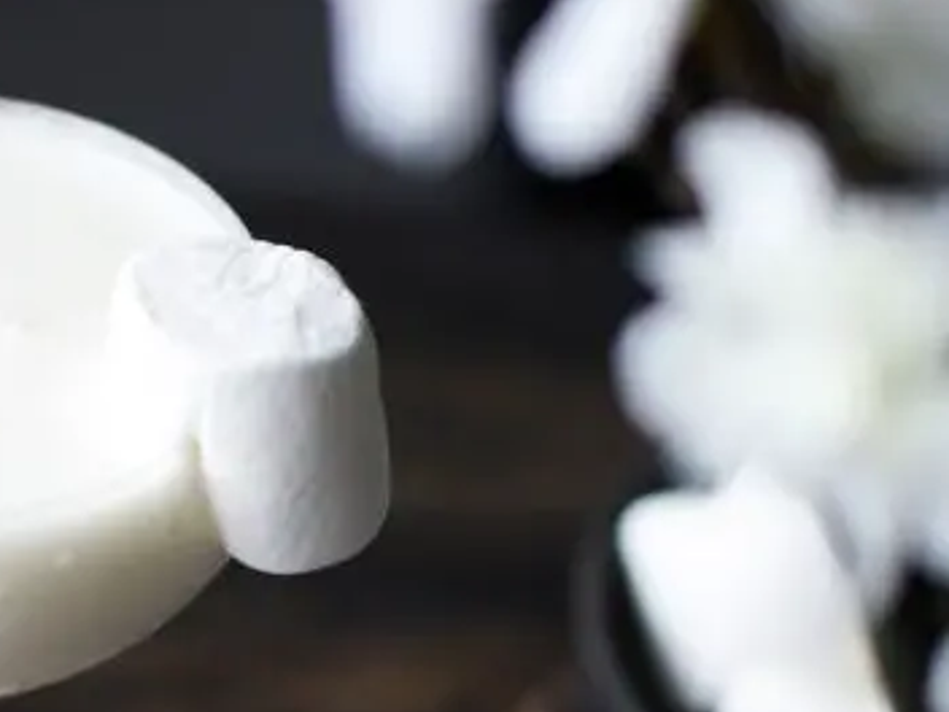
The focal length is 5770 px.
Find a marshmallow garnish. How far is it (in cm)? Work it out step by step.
Location: (265, 392)
Edge pixels: (187, 244), (349, 559)
Size in pixels = sqrt((349 - 187)^2 + (559 - 244)^2) = 354 px
Real size ≈ 4.0 cm
Distance from the camera = focal length * real size / size in pixels = 5770 * 4.0 / 354 = 65.2 cm
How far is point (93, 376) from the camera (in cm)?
67.7
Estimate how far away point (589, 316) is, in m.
0.944
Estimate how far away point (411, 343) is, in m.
0.934
